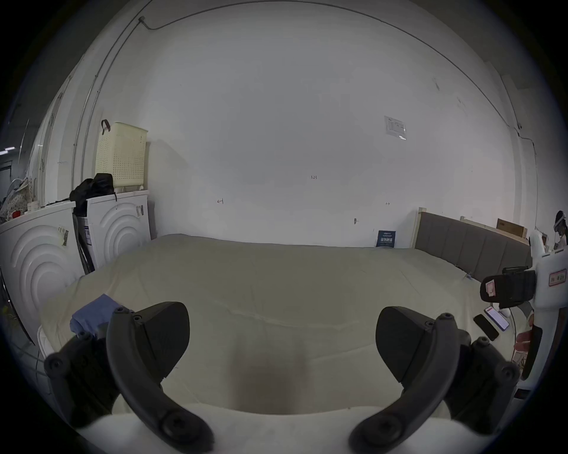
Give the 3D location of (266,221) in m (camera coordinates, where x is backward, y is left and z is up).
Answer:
(-1.154, 0.126, 0.043)

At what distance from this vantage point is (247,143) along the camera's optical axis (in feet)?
3.389

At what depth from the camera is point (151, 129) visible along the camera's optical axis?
37.74 inches

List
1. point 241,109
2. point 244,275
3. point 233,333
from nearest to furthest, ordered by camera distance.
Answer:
point 233,333 < point 244,275 < point 241,109

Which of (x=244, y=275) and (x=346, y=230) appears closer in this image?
(x=244, y=275)

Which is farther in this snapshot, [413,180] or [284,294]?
[413,180]

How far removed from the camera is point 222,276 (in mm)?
630

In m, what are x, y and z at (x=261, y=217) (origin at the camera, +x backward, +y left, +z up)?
(-1.146, 0.158, 0.074)

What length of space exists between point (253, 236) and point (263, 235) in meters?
0.071

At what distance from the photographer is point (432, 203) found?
1134 millimetres

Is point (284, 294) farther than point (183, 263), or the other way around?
point (183, 263)

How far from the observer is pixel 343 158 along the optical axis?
1.065 metres

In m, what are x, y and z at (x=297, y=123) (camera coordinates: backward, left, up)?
(-1.004, -0.089, 0.715)

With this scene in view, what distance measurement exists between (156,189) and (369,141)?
1696 mm

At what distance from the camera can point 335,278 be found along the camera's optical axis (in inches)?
26.61

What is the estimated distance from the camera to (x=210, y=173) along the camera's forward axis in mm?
1073

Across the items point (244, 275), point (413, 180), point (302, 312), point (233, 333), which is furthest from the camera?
point (413, 180)

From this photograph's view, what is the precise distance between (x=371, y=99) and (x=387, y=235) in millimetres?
1105

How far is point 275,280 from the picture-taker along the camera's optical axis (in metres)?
0.646

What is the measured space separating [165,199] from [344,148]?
140.7 centimetres

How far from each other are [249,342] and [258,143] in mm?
1099

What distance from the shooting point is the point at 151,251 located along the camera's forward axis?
757mm

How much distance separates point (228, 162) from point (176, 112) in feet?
2.235
